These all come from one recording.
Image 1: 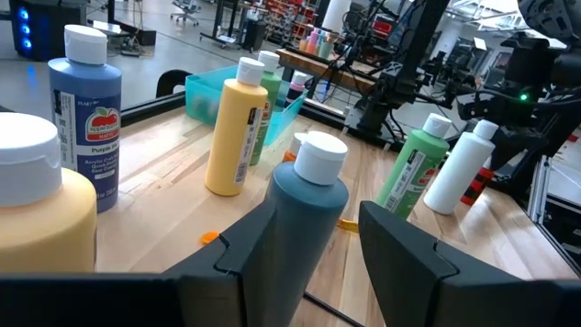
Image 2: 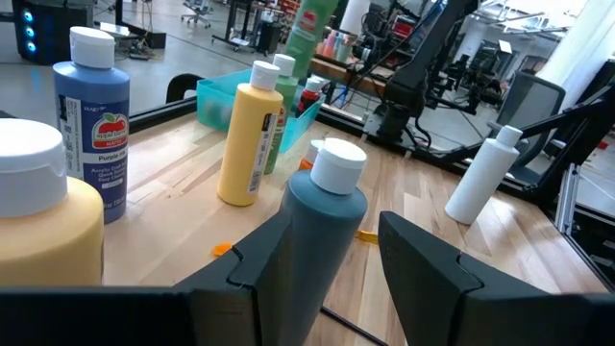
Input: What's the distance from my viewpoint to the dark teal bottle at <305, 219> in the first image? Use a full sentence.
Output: The distance between the lens and the dark teal bottle at <305, 219> in the first image is 6.6 inches.
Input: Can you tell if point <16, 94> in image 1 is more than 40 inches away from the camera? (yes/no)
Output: Yes
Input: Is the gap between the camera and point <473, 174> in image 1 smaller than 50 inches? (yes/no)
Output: Yes
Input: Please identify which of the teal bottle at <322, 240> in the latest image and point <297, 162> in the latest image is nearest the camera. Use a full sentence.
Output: Between point <297, 162> in the latest image and the teal bottle at <322, 240> in the latest image, the nearer to the camera turns out to be the teal bottle at <322, 240> in the latest image.
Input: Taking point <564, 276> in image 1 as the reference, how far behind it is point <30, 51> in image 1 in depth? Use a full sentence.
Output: The offset in depth of point <30, 51> in image 1 relative to point <564, 276> in image 1 is 80.8 inches.
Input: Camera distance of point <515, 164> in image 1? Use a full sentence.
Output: The distance from the camera to point <515, 164> in image 1 is 32.7 inches.
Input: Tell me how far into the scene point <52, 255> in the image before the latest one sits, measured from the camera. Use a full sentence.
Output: From where the picture was taken, point <52, 255> in the image before the latest one is about 5.1 inches away.
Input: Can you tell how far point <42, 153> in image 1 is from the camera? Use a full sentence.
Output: The distance between the lens and point <42, 153> in image 1 is 4.9 inches.
